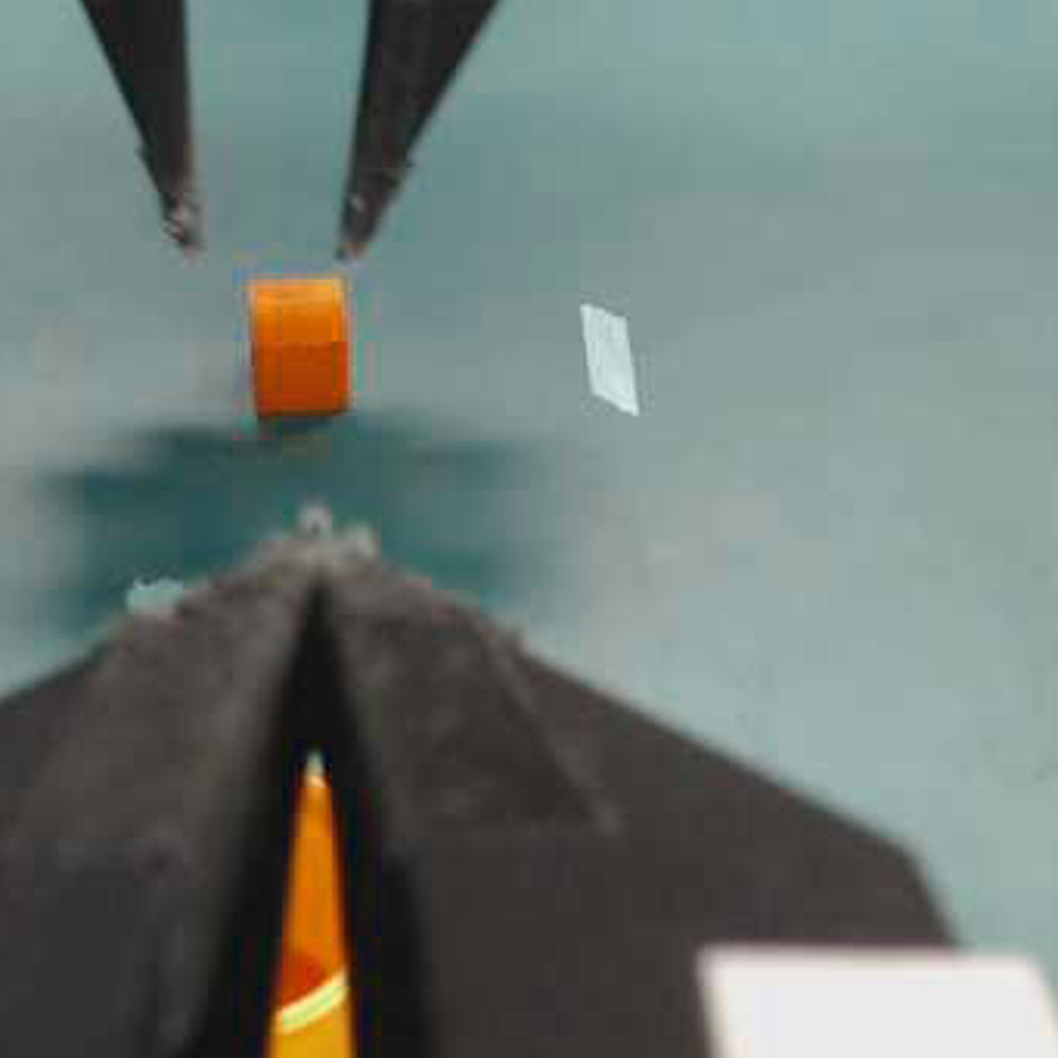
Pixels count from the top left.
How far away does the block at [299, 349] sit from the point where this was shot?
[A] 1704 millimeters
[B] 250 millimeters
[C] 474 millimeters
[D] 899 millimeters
[C]

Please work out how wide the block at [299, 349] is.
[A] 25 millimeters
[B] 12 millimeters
[A]

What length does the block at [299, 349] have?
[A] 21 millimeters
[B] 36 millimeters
[B]

